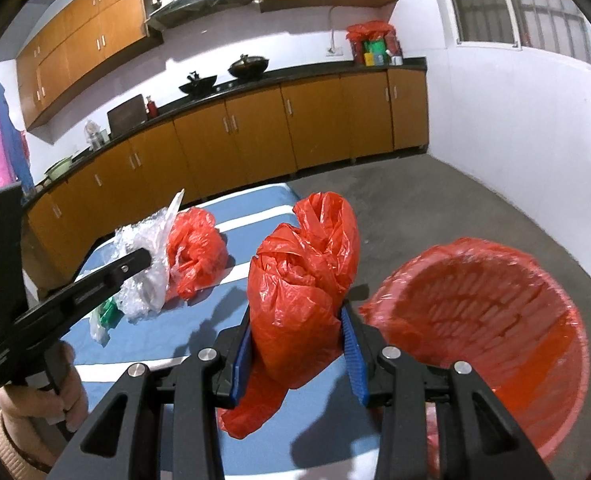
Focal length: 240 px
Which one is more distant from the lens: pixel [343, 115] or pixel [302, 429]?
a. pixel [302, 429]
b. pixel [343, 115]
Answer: b
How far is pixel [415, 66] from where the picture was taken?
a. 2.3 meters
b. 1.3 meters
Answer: b
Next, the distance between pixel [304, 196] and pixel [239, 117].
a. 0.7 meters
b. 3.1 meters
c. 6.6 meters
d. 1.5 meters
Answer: a
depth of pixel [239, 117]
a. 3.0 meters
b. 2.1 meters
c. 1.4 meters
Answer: c
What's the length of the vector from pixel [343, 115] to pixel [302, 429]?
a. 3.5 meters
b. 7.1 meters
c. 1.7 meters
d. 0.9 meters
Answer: c
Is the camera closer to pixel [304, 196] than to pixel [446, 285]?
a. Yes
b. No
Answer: b
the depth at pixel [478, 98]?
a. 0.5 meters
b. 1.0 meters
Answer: b
